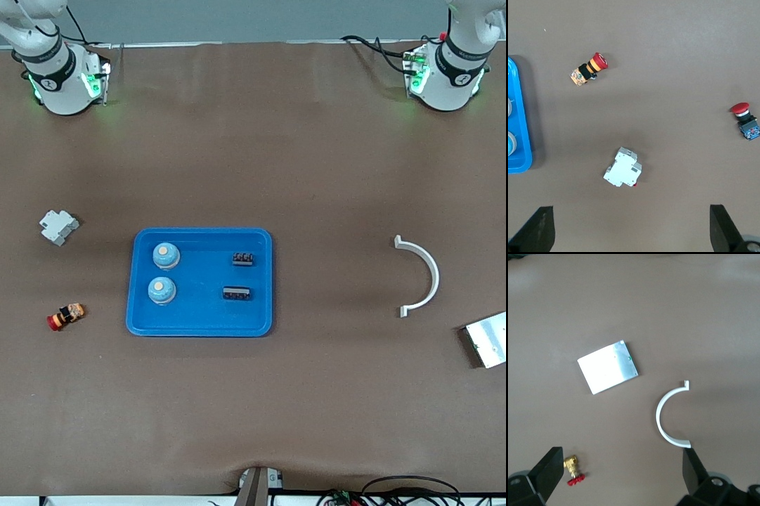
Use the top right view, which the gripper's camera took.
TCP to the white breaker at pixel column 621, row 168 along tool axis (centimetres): 41
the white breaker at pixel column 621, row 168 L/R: left
